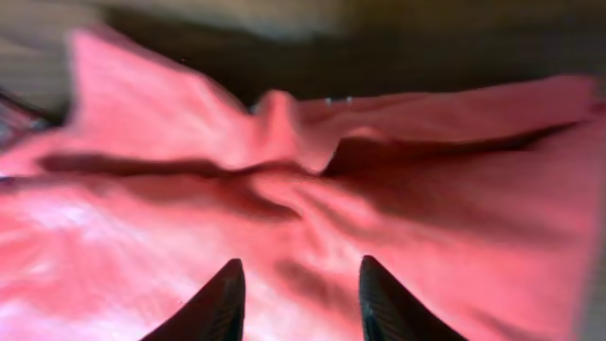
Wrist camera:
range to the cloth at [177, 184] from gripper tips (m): 0.078
